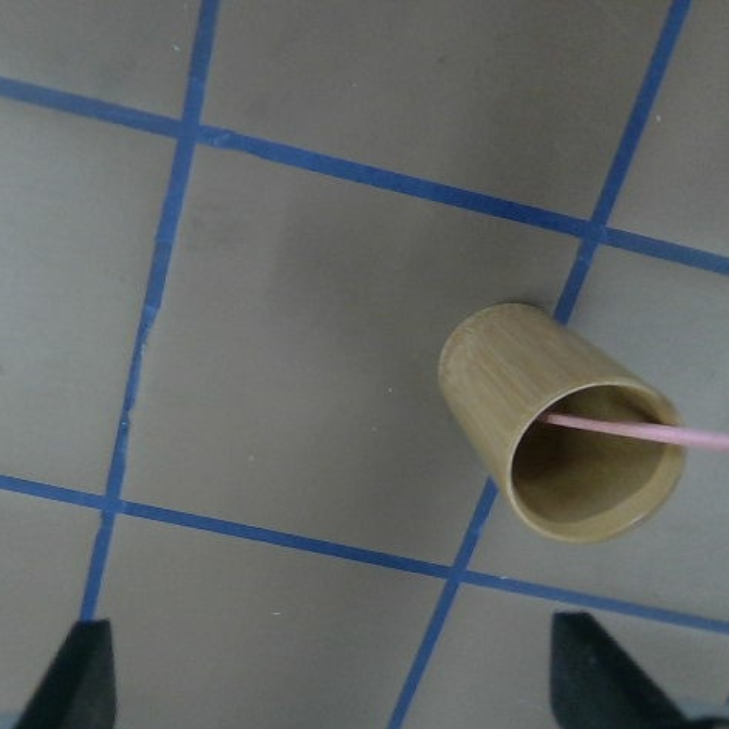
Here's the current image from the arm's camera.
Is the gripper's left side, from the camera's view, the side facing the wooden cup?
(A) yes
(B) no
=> B
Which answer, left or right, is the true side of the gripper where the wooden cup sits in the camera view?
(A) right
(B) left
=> A
